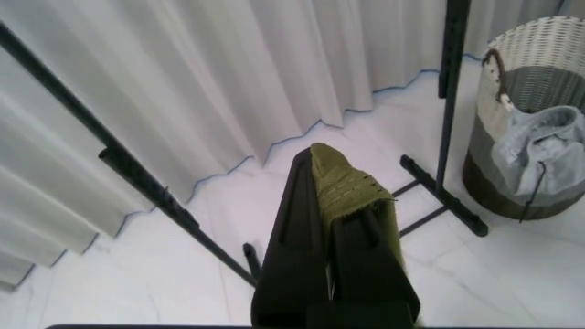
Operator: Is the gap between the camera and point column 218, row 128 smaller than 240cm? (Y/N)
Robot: Y.
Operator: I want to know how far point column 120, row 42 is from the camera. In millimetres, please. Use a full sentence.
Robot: Point column 120, row 42 appears at a camera distance of 946mm.
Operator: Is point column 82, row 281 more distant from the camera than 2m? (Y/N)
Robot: N.
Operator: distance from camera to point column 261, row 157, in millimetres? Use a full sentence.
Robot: The distance from the camera to point column 261, row 157 is 1399mm.
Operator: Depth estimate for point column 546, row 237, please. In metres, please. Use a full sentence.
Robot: The camera sees point column 546, row 237 at a depth of 0.886m.
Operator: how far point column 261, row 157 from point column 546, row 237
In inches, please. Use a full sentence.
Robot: The estimated distance from point column 546, row 237 to point column 261, row 157 is 42.4in.
